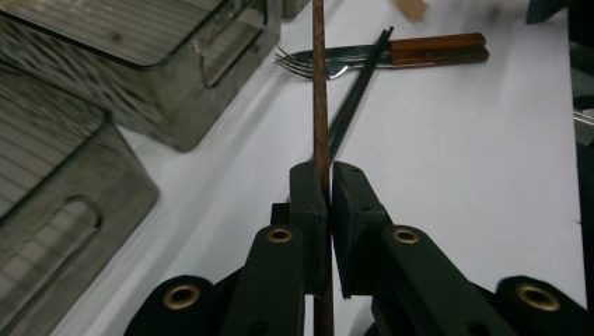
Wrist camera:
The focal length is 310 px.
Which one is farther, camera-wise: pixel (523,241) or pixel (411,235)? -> Pixel (523,241).
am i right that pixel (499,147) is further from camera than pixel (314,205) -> Yes.
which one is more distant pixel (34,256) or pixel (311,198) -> Pixel (34,256).
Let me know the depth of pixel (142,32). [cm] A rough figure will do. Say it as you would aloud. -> Twenty-eight centimetres.
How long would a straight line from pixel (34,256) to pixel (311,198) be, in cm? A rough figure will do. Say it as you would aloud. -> Twelve centimetres.
